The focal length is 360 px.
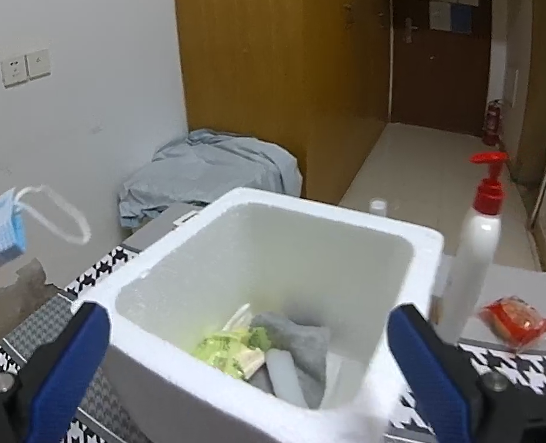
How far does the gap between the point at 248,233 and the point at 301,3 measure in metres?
1.176

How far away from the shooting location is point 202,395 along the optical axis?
0.134 metres

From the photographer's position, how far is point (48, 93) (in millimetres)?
936

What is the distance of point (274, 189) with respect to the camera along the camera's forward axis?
4.468 feet

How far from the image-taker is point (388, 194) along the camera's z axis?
2.269 meters

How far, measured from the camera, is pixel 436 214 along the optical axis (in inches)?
80.22

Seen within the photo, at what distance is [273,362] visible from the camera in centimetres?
27.6

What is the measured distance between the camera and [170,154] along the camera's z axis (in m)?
1.476

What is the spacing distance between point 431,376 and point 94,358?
9.5 centimetres

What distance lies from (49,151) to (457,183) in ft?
8.228

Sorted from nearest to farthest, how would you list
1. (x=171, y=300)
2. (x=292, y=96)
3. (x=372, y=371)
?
(x=372, y=371), (x=171, y=300), (x=292, y=96)

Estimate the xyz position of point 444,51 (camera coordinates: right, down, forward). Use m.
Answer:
(1.750, -1.666, 3.036)

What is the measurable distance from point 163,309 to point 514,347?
345 millimetres

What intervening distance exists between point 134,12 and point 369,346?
1.403m

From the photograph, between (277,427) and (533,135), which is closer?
(277,427)

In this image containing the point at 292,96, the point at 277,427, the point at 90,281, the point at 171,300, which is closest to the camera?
the point at 277,427

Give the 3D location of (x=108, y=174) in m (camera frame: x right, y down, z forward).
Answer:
(-0.626, -0.175, 1.266)

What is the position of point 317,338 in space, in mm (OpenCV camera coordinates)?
(37, 96, 285)

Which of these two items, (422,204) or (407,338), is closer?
(407,338)

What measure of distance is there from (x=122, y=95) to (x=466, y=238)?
1296mm

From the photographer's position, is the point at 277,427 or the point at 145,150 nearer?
the point at 277,427

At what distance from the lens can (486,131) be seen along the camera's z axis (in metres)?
3.040

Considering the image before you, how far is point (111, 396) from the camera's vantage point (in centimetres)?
29.3
